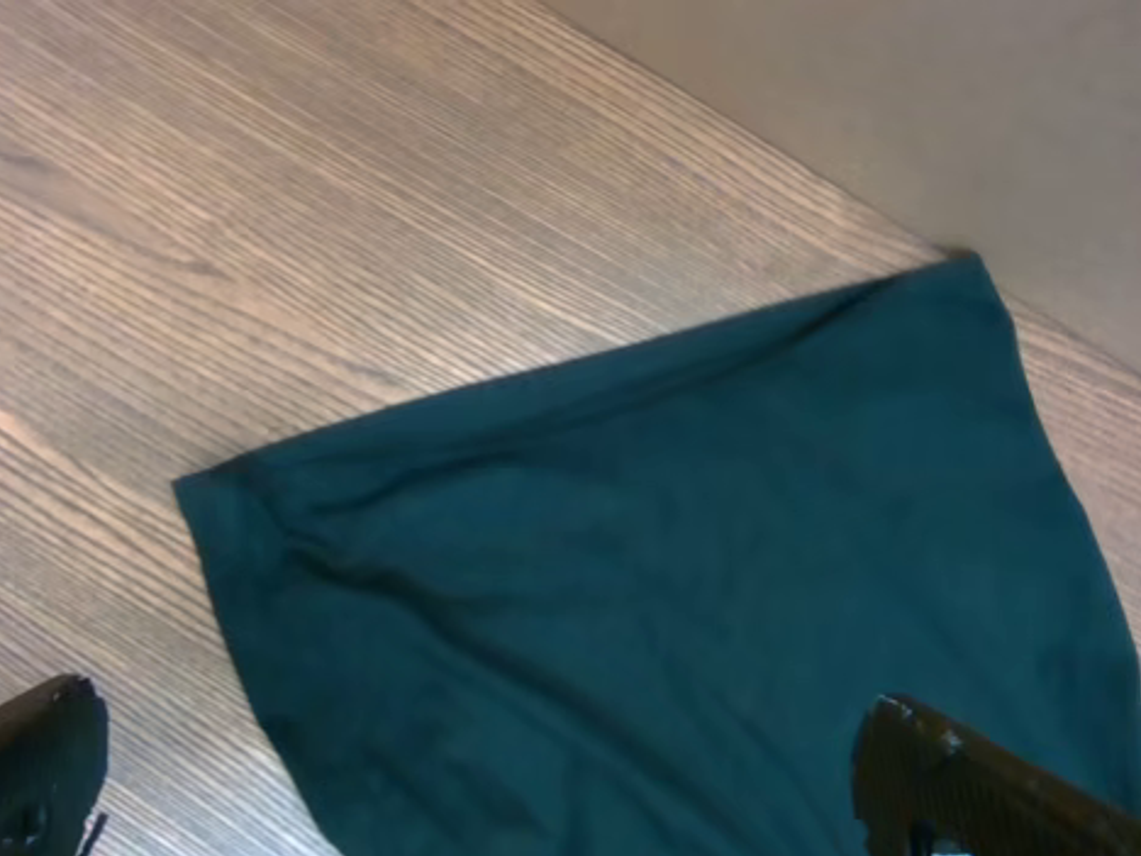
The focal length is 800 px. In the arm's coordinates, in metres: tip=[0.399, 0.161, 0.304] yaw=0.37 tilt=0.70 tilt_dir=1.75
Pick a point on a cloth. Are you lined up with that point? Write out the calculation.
Cloth: at (583, 581)
Where the gripper would land, going straight down: (383, 648)
Offset right in the image ≈ 0.103 m
Offset up in the image ≈ 0.035 m
Image right, in the arm's axes = (cos(yaw), sin(yaw)) = (cos(0.37), sin(0.37)) = (0.932, 0.362)
Image up, in the arm's axes = (-sin(yaw), cos(yaw)) = (-0.362, 0.932)
Move = offset right × image right + offset up × image up = 0.103 × (0.932, 0.362) + 0.035 × (-0.362, 0.932) = (0.083, 0.070) m
New position = tip + move = (0.399, 0.161) + (0.083, 0.070) = (0.482, 0.231) m
Length of the move = √(0.083² + 0.070²) = 0.109 m
Lined up (within 0.02 m)? 0.109 ≥ 0.02, so no
